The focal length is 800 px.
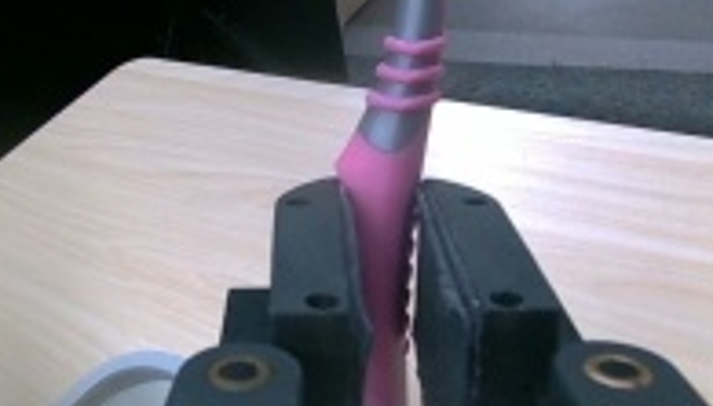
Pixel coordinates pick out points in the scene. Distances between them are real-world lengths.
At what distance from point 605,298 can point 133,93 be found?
39.8cm

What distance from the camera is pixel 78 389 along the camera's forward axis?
0.224 m

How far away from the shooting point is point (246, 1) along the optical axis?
1391mm

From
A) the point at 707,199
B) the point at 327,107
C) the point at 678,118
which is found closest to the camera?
the point at 707,199

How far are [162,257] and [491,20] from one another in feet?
4.758

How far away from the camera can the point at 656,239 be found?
36.4 cm

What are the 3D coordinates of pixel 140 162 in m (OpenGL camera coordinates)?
(-0.145, 0.027, -0.525)

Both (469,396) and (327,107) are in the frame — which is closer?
(469,396)

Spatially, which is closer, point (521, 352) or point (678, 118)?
point (521, 352)

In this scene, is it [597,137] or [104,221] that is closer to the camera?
[597,137]

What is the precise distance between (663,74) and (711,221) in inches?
52.09

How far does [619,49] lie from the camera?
5.329ft

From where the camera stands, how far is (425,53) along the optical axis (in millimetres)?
99

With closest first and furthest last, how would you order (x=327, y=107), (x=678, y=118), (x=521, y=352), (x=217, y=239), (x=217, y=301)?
(x=521, y=352), (x=217, y=301), (x=217, y=239), (x=327, y=107), (x=678, y=118)

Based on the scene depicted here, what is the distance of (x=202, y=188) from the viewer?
0.485 m

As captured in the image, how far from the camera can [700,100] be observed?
149.6cm

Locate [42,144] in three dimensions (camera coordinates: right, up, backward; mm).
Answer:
(-234, 44, -578)

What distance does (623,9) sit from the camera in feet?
5.196

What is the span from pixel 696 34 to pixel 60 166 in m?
1.327

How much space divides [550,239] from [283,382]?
0.326m

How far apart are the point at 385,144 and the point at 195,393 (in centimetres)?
4.6

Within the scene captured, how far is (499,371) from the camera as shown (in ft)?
0.252

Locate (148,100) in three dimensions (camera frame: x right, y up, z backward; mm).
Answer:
(-156, 77, -586)
